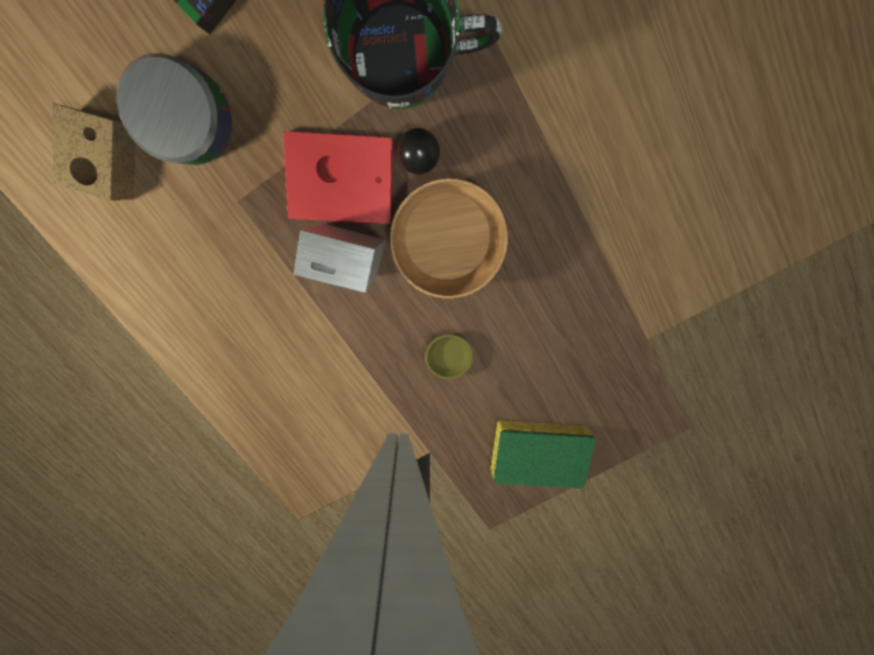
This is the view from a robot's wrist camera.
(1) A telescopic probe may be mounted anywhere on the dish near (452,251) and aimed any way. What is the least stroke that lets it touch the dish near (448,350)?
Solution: 5.2 centimeters
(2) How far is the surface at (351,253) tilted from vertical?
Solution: 89 deg
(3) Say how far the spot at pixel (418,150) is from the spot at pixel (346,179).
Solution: 8.1 centimeters
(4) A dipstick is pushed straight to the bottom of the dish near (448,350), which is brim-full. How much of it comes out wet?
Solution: 1.0 centimeters
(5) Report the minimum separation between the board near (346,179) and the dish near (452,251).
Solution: 1.1 centimeters
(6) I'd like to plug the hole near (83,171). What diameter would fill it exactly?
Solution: 2.4 centimeters
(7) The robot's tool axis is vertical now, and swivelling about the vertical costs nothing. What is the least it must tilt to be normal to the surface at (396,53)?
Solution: 0 deg
